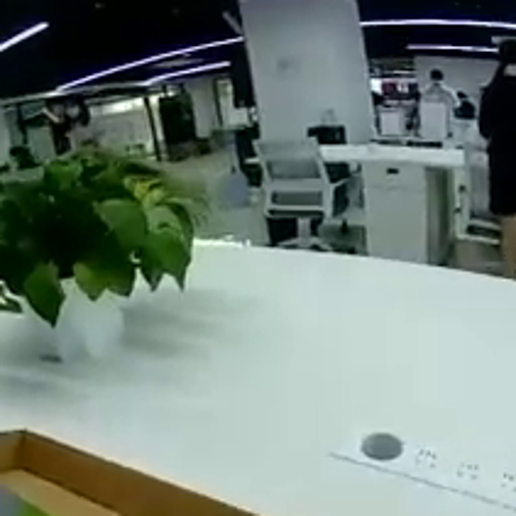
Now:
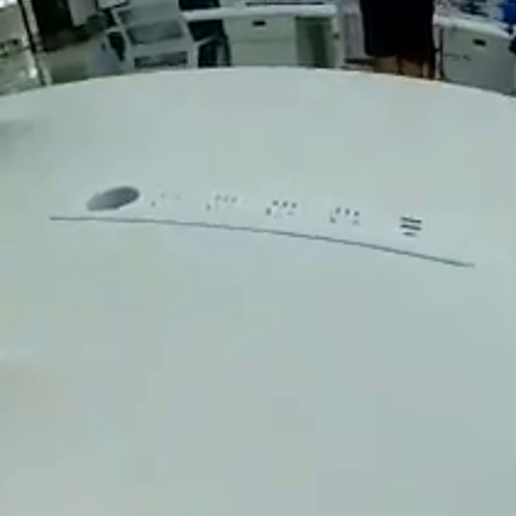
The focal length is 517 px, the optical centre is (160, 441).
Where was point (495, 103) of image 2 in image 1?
out of view
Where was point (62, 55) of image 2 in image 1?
[185, 167]
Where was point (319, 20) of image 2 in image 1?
[445, 170]
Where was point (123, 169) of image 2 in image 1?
[374, 406]
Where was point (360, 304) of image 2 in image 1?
out of view
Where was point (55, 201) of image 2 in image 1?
[321, 427]
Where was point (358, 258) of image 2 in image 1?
out of view
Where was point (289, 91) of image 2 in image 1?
[476, 314]
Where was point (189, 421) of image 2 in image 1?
out of view
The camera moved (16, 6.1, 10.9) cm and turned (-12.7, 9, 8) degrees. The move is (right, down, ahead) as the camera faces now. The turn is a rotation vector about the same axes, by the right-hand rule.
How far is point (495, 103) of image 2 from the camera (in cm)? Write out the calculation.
Same point in image 1: out of view, so can't triangulate
Estimated depth ≈ 47.6 cm
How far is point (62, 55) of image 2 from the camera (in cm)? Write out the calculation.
Same point in image 1: (185, 167)
Lens distortion: too large to triangulate
Estimated depth ≈ 397.1 cm
